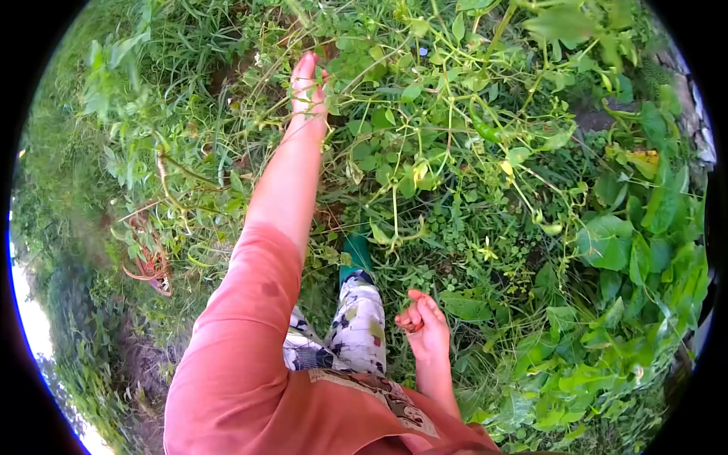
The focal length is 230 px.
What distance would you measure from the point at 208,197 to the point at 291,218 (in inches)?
5.18

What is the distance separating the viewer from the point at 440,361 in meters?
0.323

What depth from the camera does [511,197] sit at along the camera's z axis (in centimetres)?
63.0

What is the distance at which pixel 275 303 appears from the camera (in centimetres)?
18.7

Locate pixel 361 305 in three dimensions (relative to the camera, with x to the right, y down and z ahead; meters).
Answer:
(-0.016, 0.216, 0.600)

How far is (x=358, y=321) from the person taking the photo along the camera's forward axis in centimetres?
57.3

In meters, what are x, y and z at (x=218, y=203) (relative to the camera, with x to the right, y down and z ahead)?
(-0.212, -0.031, 0.283)

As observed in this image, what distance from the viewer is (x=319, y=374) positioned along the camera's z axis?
0.656ft

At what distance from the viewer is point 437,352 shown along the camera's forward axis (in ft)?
1.074

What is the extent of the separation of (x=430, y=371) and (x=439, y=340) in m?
0.061

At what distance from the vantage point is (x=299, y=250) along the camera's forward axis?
0.283m

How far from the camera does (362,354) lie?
50.5 centimetres

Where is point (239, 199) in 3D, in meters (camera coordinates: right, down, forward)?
(-0.163, -0.032, 0.264)

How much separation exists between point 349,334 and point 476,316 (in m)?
0.363

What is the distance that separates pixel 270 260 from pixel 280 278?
0.070 ft

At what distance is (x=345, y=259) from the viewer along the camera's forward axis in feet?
1.893
